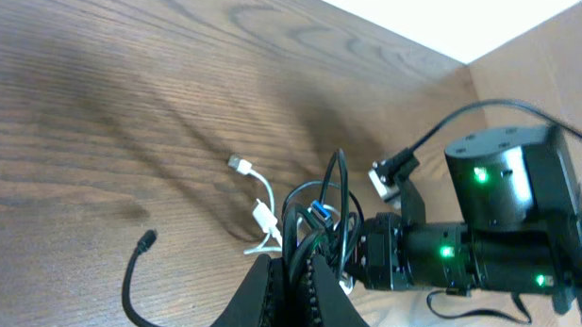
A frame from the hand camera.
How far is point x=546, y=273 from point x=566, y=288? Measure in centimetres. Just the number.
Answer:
1.3
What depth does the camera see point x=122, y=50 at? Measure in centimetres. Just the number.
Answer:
31.7
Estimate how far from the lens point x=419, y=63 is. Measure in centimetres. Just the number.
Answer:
73.2
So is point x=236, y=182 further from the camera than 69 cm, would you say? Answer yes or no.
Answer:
No.
